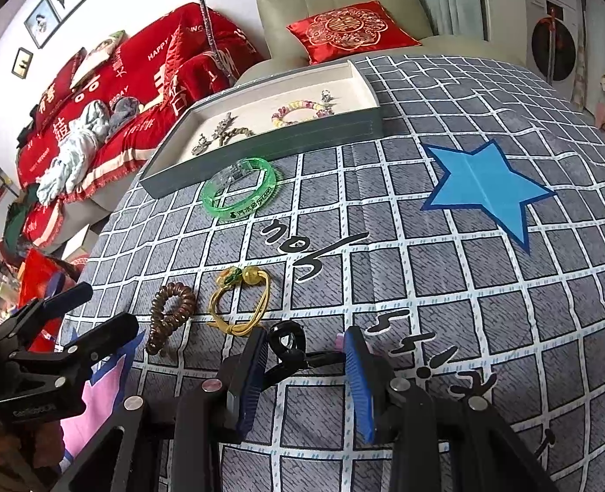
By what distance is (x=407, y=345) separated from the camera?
0.13m

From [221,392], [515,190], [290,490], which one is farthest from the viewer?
[515,190]

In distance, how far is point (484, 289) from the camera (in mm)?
136

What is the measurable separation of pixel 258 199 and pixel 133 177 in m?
1.22

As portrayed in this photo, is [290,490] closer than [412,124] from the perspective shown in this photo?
Yes

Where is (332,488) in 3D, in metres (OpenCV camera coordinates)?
(0.015, 0.123, 0.094)

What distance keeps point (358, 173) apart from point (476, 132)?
0.15 m

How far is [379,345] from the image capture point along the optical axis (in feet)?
0.45

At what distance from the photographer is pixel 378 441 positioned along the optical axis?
0.187ft

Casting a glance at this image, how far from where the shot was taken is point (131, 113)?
1.20m

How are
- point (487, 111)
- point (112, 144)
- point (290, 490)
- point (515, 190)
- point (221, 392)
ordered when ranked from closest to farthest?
1. point (221, 392)
2. point (290, 490)
3. point (515, 190)
4. point (487, 111)
5. point (112, 144)

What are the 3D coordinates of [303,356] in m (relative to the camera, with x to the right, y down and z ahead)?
(0.000, 0.049, 0.112)

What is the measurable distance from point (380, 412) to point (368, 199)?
167 millimetres

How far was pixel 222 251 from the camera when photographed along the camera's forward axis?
21.6 centimetres

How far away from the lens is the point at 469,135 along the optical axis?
221 mm

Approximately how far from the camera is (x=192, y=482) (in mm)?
35

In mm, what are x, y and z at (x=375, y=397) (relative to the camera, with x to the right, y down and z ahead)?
(22, 44, 68)

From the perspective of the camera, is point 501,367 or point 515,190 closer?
point 501,367

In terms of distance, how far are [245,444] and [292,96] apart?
0.43 meters

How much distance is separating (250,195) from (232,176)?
5.5 centimetres

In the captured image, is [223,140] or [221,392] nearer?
[221,392]

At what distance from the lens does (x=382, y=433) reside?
5.7 centimetres

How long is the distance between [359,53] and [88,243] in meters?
1.69
